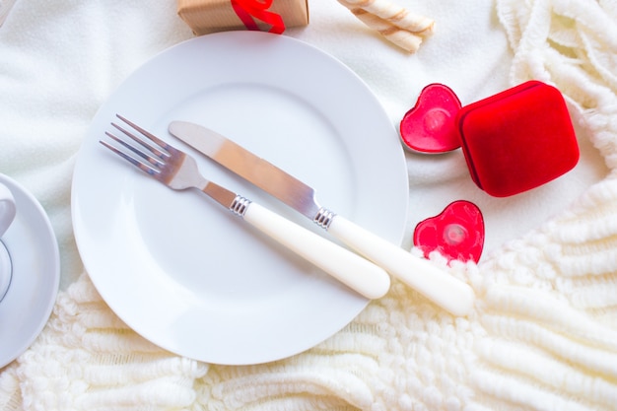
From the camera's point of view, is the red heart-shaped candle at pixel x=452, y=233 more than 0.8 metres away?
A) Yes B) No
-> B)
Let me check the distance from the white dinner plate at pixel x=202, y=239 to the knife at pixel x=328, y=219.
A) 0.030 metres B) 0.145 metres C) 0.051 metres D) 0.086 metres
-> D)
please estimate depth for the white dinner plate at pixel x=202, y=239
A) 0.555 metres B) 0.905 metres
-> A)
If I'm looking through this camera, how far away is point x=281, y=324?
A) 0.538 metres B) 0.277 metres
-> A)
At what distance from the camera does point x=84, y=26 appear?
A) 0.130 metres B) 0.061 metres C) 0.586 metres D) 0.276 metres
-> C)
